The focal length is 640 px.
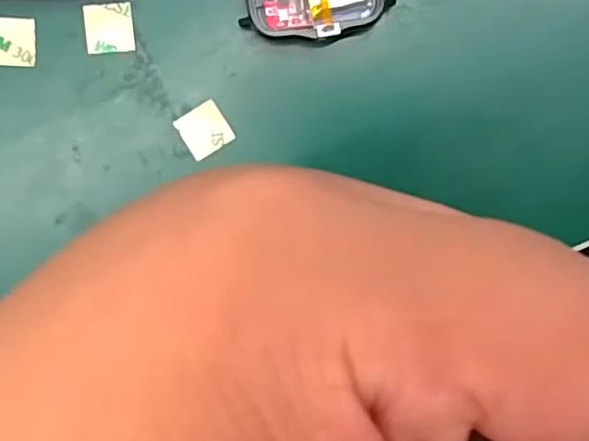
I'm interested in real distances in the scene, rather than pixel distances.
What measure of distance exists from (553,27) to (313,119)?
0.280 feet

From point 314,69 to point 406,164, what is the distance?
0.044m

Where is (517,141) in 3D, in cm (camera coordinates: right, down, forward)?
(7.6, -2.7, 21.6)

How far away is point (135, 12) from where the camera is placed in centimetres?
20.6

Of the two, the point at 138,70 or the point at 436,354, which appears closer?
the point at 436,354

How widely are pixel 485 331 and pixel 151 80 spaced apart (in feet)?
0.559

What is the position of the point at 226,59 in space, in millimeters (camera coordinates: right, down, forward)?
(-22, -53, 208)

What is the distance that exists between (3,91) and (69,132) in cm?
2.5

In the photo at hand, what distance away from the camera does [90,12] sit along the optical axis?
20.6cm

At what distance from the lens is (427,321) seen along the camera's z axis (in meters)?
0.061

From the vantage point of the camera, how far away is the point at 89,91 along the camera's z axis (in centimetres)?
21.0

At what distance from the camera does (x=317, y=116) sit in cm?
21.3

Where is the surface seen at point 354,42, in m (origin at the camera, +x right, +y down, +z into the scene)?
(0.020, -0.059, 0.207)

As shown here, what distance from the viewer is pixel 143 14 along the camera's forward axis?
8.13 inches

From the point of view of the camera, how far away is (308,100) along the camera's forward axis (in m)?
0.212

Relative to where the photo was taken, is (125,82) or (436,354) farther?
(125,82)

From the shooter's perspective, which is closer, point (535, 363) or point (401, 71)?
point (535, 363)

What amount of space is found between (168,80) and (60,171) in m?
0.047

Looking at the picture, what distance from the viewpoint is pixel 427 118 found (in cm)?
21.4

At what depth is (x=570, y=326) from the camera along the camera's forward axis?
6.6 cm
